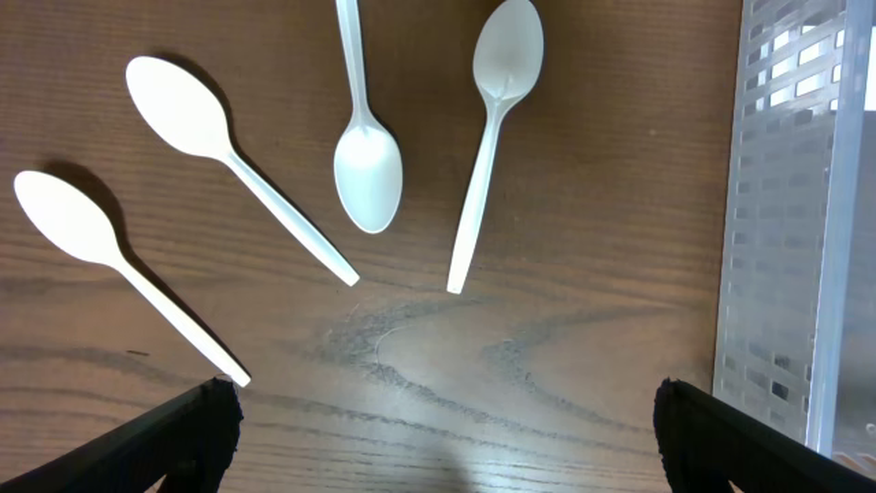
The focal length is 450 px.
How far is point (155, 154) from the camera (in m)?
0.255
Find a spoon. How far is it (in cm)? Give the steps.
Position in the image: (178, 104)
Edge pixels: (132, 60), (355, 283)
Apparent size = sqrt((355 - 132)^2 + (283 - 60)^2) = 315 px
Physical size ≈ 17.2 cm
Distance from the camera = focal length * physical size / apparent size = 450 * 17.2 / 315 = 24.6 cm
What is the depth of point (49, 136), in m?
0.256
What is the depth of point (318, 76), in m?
0.250
